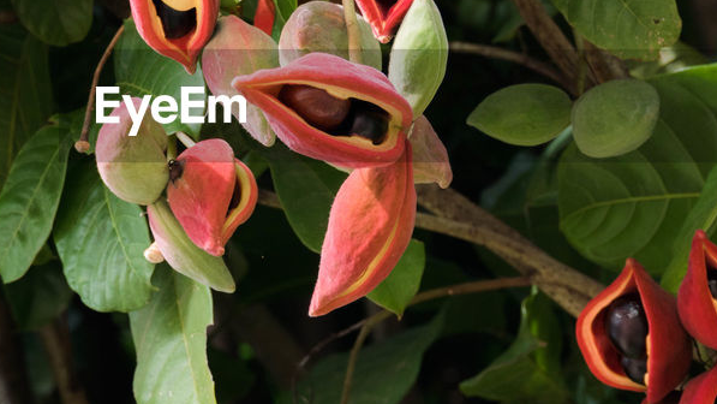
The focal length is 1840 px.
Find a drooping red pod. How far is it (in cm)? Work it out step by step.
Pixel: (332, 108)
Edge pixels: (235, 78), (406, 134)
Size in the image = sqrt((406 - 235)^2 + (134 - 78)^2) = 180 px
Real size ≈ 5.6 cm
Depth = focal length * real size / size in the image = 1840 * 5.6 / 180 = 57.2 cm
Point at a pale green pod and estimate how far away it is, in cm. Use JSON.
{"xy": [420, 53], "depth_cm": 58.5}
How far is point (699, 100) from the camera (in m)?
0.822
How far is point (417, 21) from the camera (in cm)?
58.2
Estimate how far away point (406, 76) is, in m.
0.589
